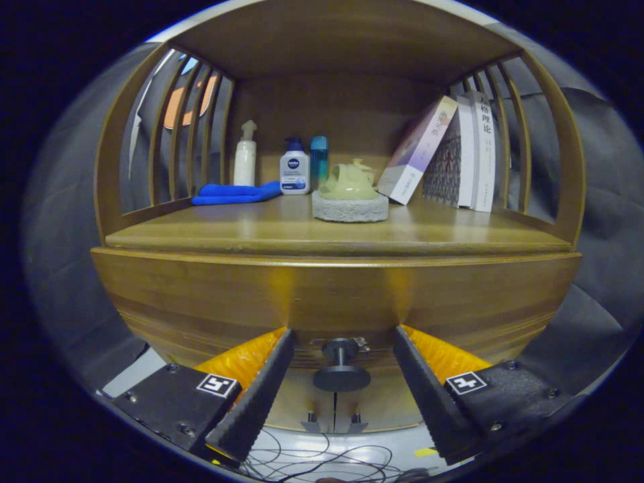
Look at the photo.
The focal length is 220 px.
At what distance from the camera does the white pump bottle at pixel (245, 156) appear? -> 400 millimeters
Which one is farther, camera-wise: the grey round stone coaster at pixel (350, 207) or the folded blue cloth at pixel (235, 194)? -> the folded blue cloth
depth of the wooden cabinet at pixel (191, 302) -> 137 millimeters
Compared with the pale green teapot at pixel (349, 181), is the slim teal bottle at pixel (319, 156) closer to the camera? (Y/N) -> N
What's the range from the camera to the table at pixel (284, 235)? -> 144 millimeters
How far does the pale green teapot at pixel (349, 181) sit from the folded blue cloth at pixel (235, 194)? -> 229 millimeters
Would you say the spot at (225, 303) lies more than 60 millimeters from where the camera is? (Y/N) -> Y
